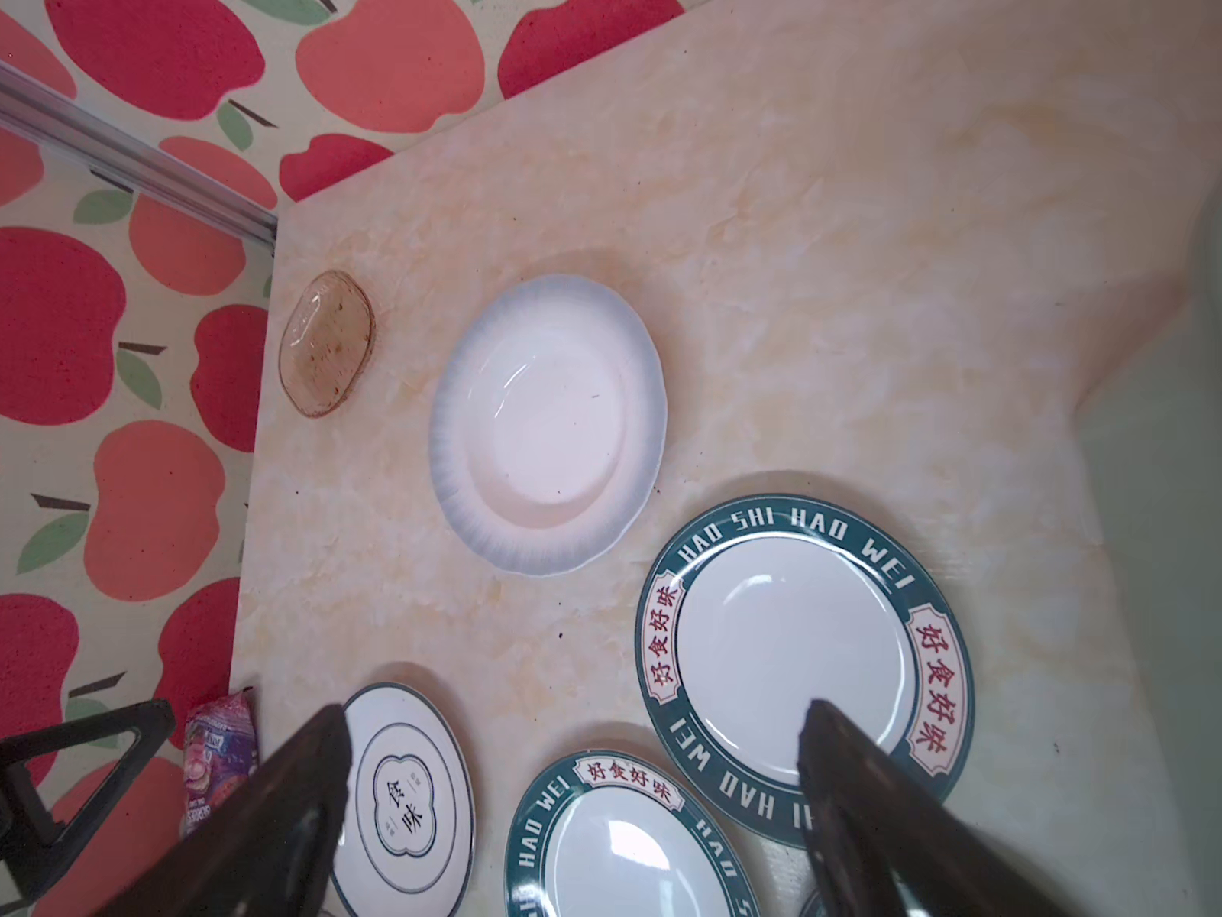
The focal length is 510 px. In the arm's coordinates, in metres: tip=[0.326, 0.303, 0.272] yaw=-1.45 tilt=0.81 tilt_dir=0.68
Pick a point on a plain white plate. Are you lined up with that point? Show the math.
Plain white plate: at (548, 420)
Spot straight below the gripper: (778, 613)
Offset right in the picture ≈ -0.168 m
Offset up in the picture ≈ 0.135 m
Picture right, in the arm's axes = (cos(yaw), sin(yaw)) = (cos(-1.45), sin(-1.45)) = (0.121, -0.993)
Picture up, in the arm's axes = (-sin(yaw), cos(yaw)) = (0.993, 0.121)
Move = offset right × picture right + offset up × picture up = -0.168 × (0.121, -0.993) + 0.135 × (0.993, 0.121) = (0.114, 0.183) m
New position = tip + move = (0.326, 0.303) + (0.114, 0.183) = (0.440, 0.486) m
Length of the move = √(0.114² + 0.183²) = 0.216 m
Lined up (within 0.02 m)? 0.216 ≥ 0.02, so no
